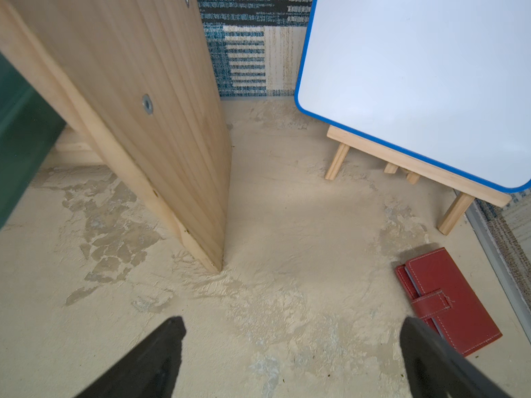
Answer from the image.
Would a rule saying the gripper must be to the right of the red wallet, in the camera's view, be satisfied?
=> No.
Suppose I mirror this picture across its horizontal axis. Would the red wallet then appear on the left or right?
=> Right.
To make the centring error on the whiteboard @ (465, 89) worse, should the camera be rotated right or left?
=> Left.
Where should a robot be, left or right of the whiteboard @ (465, 89), to push it away from the side edge of the picture it's nearest?
=> Right.
